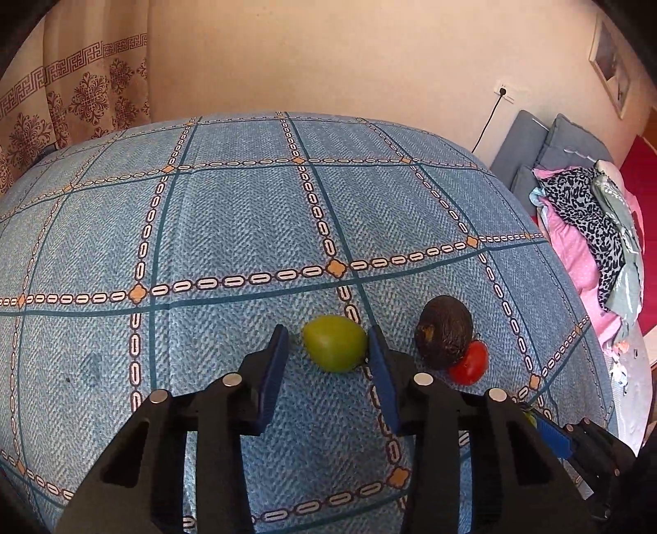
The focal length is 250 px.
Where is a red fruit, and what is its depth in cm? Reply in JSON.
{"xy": [471, 368], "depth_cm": 11.5}
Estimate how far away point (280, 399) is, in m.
0.109
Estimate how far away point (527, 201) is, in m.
1.037
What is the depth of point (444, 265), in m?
0.177
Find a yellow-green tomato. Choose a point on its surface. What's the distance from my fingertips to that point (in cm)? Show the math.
Where the fingertips would meet: pixel (325, 334), depth ≈ 13.1 cm
Yellow-green tomato: pixel (336, 344), depth ≈ 11.0 cm
Forward = object depth - fingertip depth = 11.0 - 13.1 = -2.1 cm
Right of the fingertips ≈ 0.5 cm
Down from the fingertips ≈ -0.1 cm
Straight-line distance = √(forward² + right² + down²) = √((-2.1)² + 0.5² + (-0.1)²) = 2.2 cm
